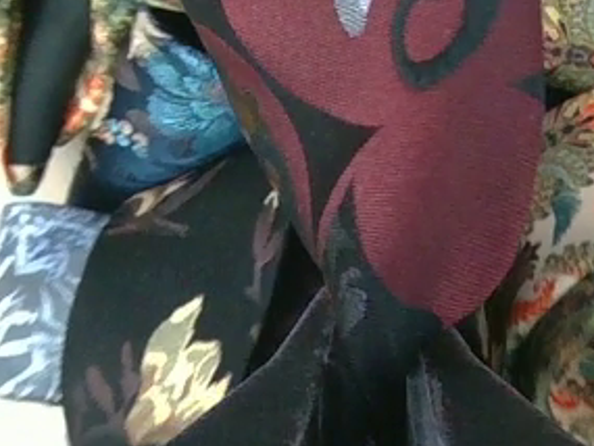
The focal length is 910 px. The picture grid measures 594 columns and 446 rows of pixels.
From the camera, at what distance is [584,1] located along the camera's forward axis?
6.08 inches

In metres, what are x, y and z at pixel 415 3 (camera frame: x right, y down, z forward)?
(0.014, -0.026, 0.107)

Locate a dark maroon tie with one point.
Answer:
(380, 9)

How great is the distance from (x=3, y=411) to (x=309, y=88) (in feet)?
0.414

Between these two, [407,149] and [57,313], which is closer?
[407,149]

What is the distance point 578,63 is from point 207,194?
0.073 m

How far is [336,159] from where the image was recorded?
0.112 meters

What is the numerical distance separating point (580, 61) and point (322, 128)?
0.069 metres

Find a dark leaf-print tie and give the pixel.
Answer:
(171, 342)

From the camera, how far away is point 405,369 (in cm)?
11.3

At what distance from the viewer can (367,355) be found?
0.114 metres

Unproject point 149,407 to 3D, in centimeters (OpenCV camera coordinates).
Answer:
(-2.6, 3.4, 16.9)

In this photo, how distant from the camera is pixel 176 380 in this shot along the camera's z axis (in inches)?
6.55

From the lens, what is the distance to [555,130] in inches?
6.02

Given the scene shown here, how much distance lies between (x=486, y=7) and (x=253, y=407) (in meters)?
0.055

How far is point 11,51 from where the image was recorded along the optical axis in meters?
0.187

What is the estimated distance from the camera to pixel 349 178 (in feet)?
0.367

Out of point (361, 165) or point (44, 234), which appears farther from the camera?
point (44, 234)

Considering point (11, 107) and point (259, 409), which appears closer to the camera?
point (259, 409)
